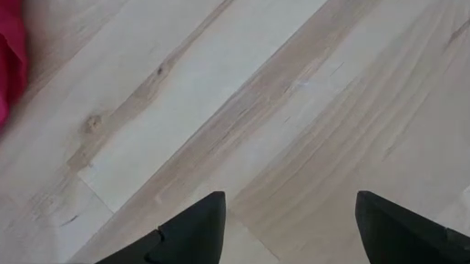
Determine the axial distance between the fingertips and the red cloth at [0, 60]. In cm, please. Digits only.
8.7
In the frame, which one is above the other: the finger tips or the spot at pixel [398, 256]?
the finger tips
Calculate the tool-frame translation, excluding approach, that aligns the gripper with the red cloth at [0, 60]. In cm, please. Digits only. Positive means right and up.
[-17.0, 4.9]
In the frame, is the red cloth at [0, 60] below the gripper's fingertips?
no
